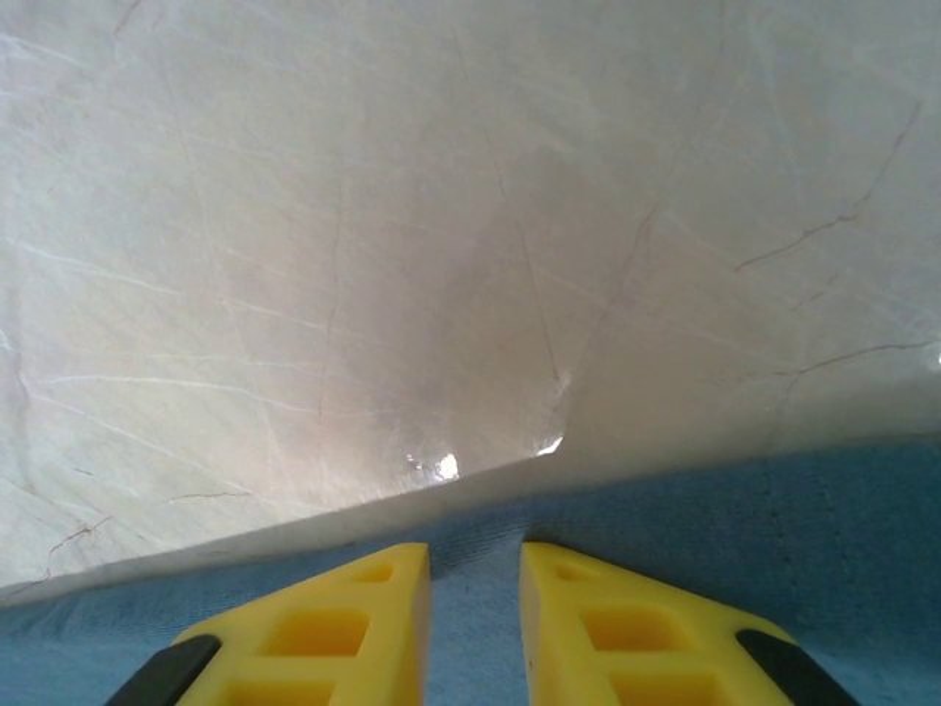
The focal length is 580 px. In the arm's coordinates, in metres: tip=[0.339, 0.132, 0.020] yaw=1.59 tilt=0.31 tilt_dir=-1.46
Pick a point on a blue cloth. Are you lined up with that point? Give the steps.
Blue cloth: at (821, 543)
Spot straight below the gripper: (479, 555)
Offset right in the picture: about 0.046 m
Offset up in the picture: about 0.019 m
Picture right, in the arm's axes = (cos(yaw), sin(yaw)) = (cos(1.59), sin(1.59)) = (-0.019, 1.000)
Picture up, in the arm's axes = (-sin(yaw), cos(yaw)) = (-1.000, -0.019)
Move = offset right * picture right + offset up * picture up = 0.046 * (-0.019, 1.000) + 0.019 * (-1.000, -0.019) = (-0.020, 0.046) m
Goal = tip + move = (0.339, 0.132) + (-0.020, 0.046) = (0.319, 0.178) m
Distance to move = sqrt((-0.020)^2 + 0.046^2) = 0.050 m
Lined up (within 0.02 m)? 0.050 >= 0.02, so no
